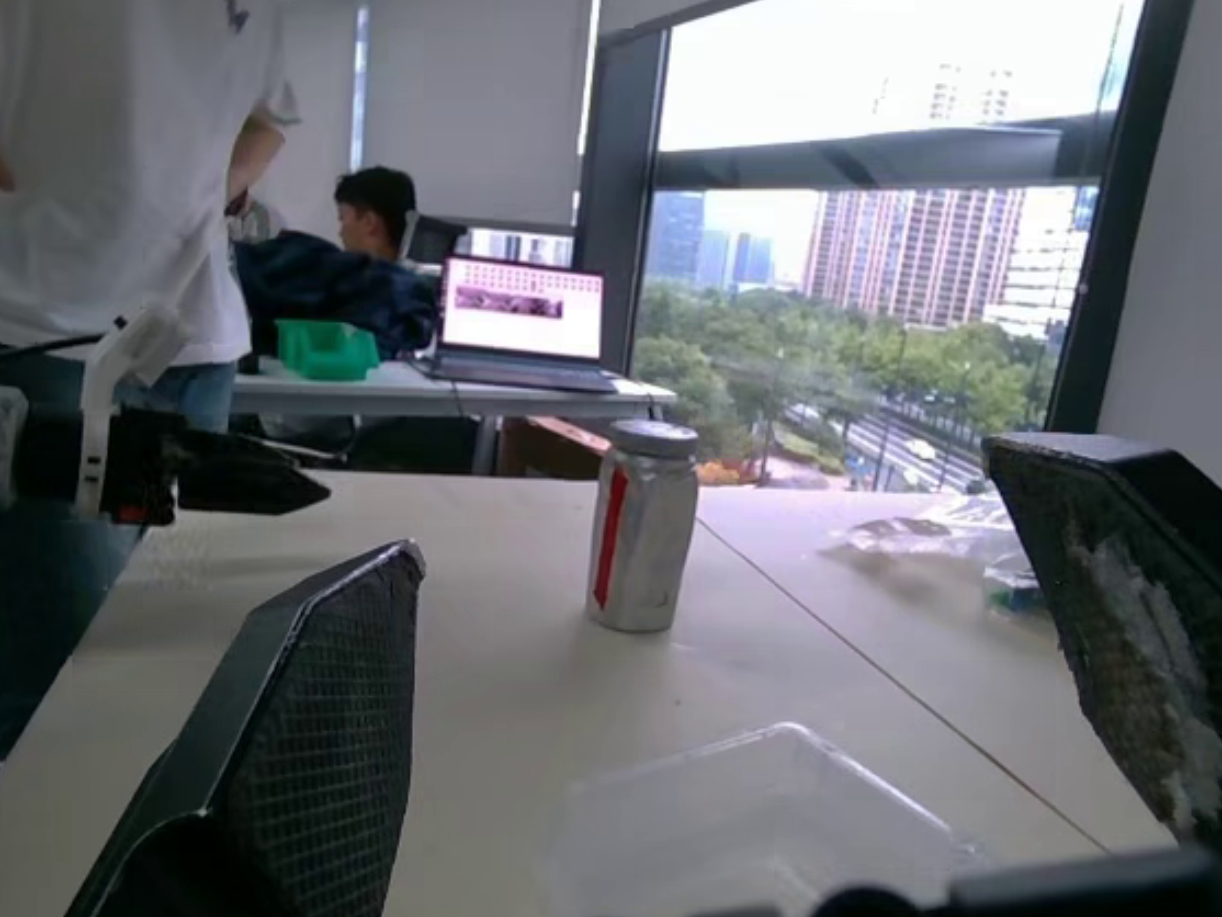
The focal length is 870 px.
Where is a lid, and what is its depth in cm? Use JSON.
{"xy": [657, 439], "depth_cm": 46.3}
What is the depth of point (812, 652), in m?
0.486
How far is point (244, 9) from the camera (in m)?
0.974
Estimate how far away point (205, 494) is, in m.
0.430
